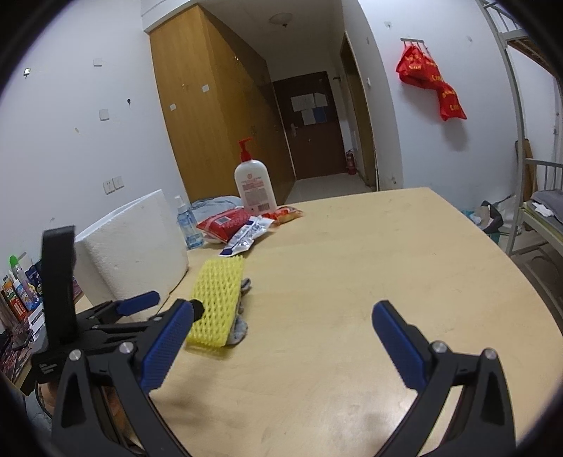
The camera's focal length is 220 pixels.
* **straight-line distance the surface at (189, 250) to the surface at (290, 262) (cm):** 27
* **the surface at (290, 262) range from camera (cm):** 34
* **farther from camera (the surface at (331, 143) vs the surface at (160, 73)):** surface at (331, 143)
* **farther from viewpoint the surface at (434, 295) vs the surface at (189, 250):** surface at (189, 250)
